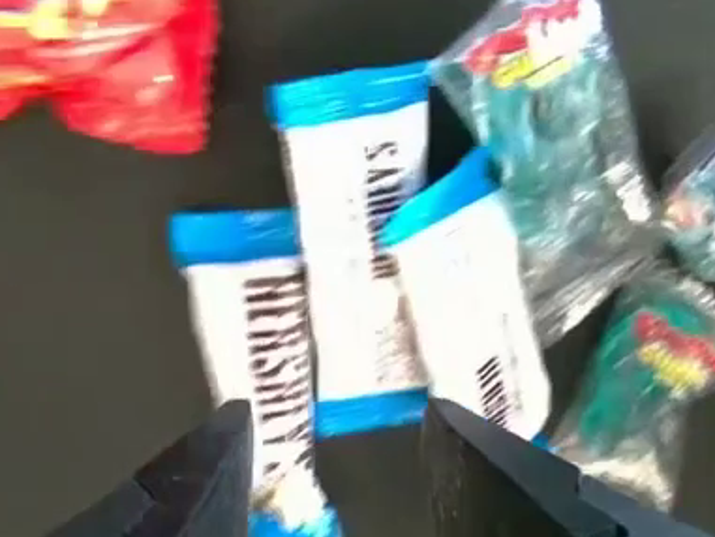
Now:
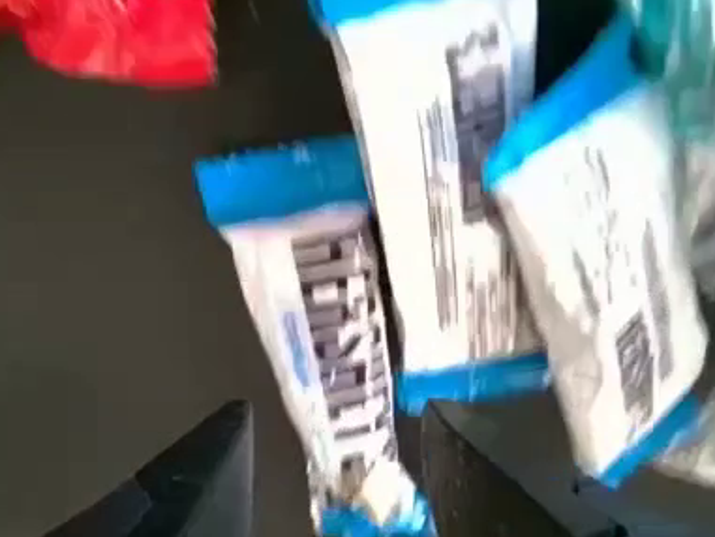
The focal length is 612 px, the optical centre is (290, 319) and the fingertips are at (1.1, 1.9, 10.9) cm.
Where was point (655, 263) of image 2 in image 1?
[508, 323]
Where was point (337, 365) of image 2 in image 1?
[266, 382]
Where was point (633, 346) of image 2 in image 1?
[492, 382]
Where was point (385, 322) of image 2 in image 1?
[309, 352]
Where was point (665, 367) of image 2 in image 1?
[517, 404]
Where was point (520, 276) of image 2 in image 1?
[411, 324]
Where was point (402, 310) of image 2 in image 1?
[321, 345]
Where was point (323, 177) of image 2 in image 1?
[267, 236]
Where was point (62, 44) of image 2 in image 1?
[89, 113]
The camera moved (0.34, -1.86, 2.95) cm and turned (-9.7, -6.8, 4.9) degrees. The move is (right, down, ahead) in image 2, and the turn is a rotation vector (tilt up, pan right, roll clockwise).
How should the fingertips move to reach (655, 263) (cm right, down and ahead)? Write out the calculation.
In image 1: (508, 323)
Lens distortion: small
Without the rotation = (508, 323) rotated by (9.7, 6.8, -4.9) degrees = (593, 193)
Disparity in y = 193 - 263 = -70 px
Pixels from centre = 193 - 319 = -126 px
Depth = (focal length * move down - pixels from centre * move ahead) / disparity = (612 * (-1.86) - (-126) * 2.95) / (-70) = (-1138.32 - (-371.7)) / (-70) = -766.62 / (-70) = 11.0 cm
Right of the camera = (x - centre x) * depth / focal length = (655 - 290) * 11.0 / 612 = 6.6 cm
Down from the camera = (y - centre y) * depth / focal length = (263 - 319) * 11.0 / 612 = -1.0 cm
Offset = (right, down, depth) - fingertips = (6.6, -1.0, 11.0) - (1.1, 1.9, 10.9) = (5.5, -2.9, 0.1) cm
Would the fingertips close on that exact spot? no
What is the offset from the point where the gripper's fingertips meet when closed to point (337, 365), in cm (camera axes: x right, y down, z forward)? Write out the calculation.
In image 1: (266, 382)
Lens distortion: small
Without the rotation = (266, 382) rotated by (9.7, 6.8, -4.9) degrees = (340, 277)
Disparity in y = 277 - 365 = -88 px
Pixels from centre = 277 - 319 = -42 px
Depth = (focal length * move down - pixels from centre * move ahead) / disparity = (612 * (-1.86) - (-42) * 2.95) / (-88) = (-1138.32 - (-123.9)) / (-88) = -1014.42 / (-88) = 11.5 cm
Right of the camera = (x - centre x) * depth / focal length = (337 - 290) * 11.5 / 612 = 0.9 cm
Down from the camera = (y - centre y) * depth / focal length = (365 - 319) * 11.5 / 612 = 0.9 cm
Offset = (right, down, depth) - fingertips = (0.9, 0.9, 11.5) - (1.1, 1.9, 10.9) = (-0.2, -1.0, 0.6) cm
Would the fingertips close on that exact spot? maybe
